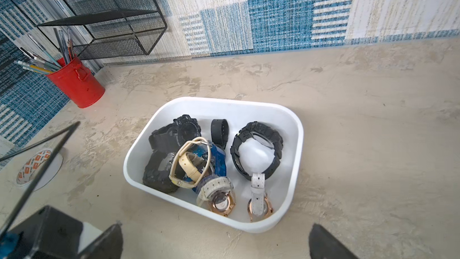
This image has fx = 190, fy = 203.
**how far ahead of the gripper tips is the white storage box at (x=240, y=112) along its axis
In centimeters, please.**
22.8 centimetres

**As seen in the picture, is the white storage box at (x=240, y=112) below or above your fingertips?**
above

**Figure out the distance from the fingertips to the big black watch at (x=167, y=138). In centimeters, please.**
20.2 centimetres

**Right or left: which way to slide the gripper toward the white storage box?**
right

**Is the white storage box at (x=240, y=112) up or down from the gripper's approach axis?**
down

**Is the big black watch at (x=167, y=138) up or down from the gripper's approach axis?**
down

